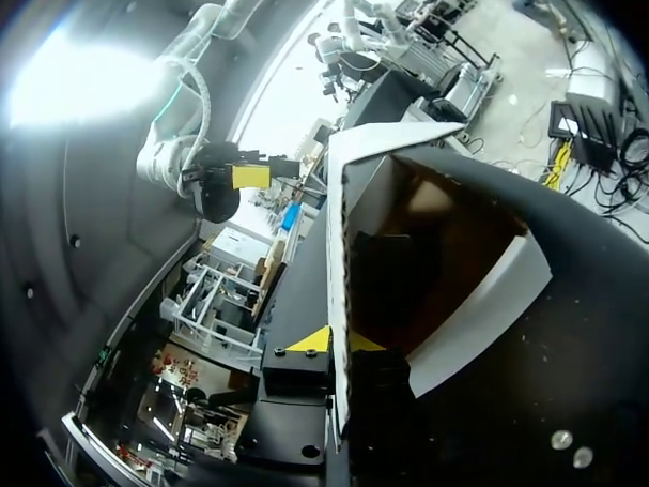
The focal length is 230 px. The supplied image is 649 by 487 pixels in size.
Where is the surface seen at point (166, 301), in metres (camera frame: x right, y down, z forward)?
(-2.261, 0.796, 2.550)

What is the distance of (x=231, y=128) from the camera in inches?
150.57

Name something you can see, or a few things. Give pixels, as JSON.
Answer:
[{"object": "box", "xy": [432, 243]}]

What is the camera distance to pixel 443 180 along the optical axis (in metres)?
0.177

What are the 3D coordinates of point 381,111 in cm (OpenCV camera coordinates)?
(27.8, -66.8, 97.3)

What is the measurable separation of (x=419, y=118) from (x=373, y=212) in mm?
1182

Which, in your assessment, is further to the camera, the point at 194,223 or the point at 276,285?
the point at 194,223

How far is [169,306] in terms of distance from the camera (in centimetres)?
250.3

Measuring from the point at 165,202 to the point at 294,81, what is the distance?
3428mm

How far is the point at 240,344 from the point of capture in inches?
106.62

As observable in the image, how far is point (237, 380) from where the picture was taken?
2.948 meters

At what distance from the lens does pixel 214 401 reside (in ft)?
3.863

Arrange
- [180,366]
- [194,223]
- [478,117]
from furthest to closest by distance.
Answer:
[194,223], [180,366], [478,117]

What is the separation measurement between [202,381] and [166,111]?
11.085ft

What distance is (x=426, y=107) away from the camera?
4.383 feet

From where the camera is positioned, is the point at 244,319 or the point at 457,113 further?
the point at 244,319

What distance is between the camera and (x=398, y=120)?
3.276 feet

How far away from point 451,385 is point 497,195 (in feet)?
0.405
